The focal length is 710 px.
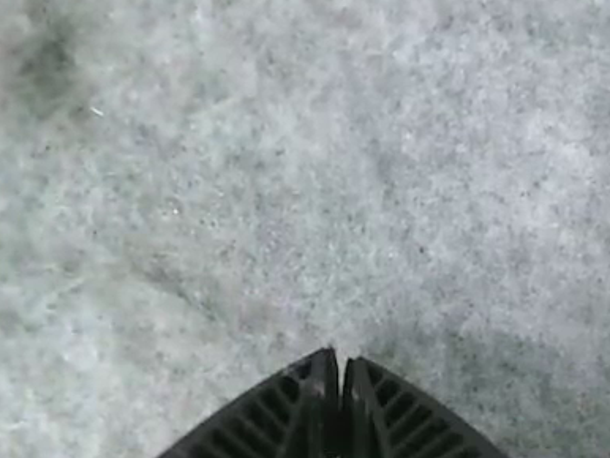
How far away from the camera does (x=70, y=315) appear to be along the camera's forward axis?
0.492 ft

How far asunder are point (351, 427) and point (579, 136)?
0.076 m

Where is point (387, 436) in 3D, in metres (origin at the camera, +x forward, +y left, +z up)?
(0.103, -0.012, -0.031)

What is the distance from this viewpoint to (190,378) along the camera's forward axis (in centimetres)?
14.4

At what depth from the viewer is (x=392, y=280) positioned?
0.468 feet

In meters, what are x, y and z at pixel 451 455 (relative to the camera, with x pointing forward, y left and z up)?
(0.097, -0.020, -0.032)

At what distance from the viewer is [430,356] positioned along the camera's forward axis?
139 mm

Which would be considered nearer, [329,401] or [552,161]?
[329,401]

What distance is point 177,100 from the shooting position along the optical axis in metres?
0.157

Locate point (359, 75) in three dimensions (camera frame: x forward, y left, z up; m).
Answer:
(0.152, -0.012, 0.033)

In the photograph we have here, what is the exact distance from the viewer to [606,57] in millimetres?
146

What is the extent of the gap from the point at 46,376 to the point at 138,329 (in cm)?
2.0

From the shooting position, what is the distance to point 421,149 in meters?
0.147

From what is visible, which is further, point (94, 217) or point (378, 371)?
point (94, 217)

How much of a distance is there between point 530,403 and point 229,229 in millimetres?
70

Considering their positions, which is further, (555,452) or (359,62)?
(359,62)

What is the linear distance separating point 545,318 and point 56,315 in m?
0.098

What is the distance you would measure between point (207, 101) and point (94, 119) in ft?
0.079

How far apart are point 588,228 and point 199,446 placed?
0.285 feet

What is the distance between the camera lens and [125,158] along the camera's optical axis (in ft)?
0.511

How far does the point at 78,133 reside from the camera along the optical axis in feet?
0.519
